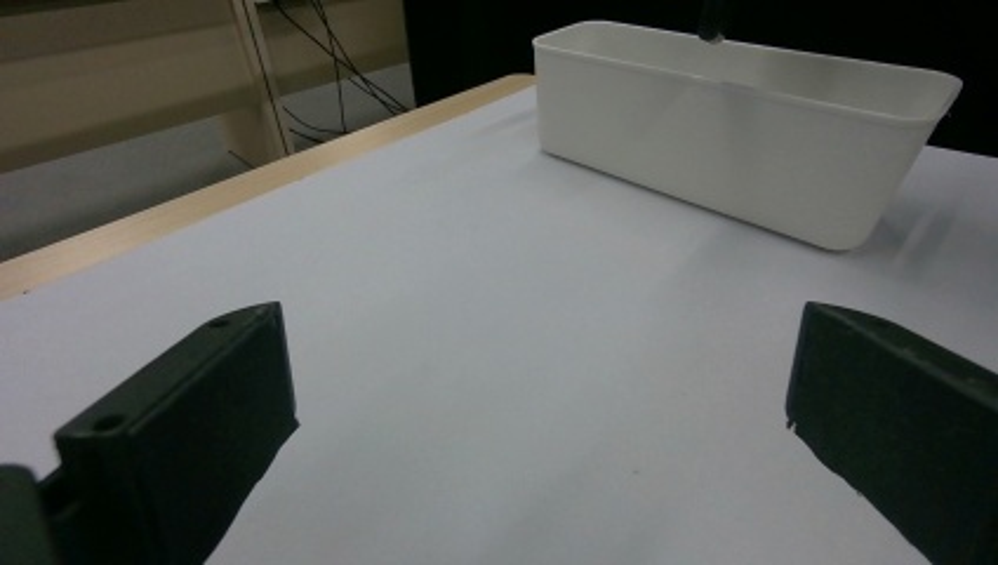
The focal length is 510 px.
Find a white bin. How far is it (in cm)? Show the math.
Pixel: (754, 142)
Edges: (533, 47), (909, 169)
Apparent size = sqrt((909 - 533)^2 + (169 - 47)^2) = 395 px
True size: about 26.4 cm
Distance from the camera = focal length * true size / apparent size = 510 * 26.4 / 395 = 34.1 cm
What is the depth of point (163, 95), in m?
1.387
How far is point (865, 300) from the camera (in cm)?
30.5
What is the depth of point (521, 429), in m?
0.238
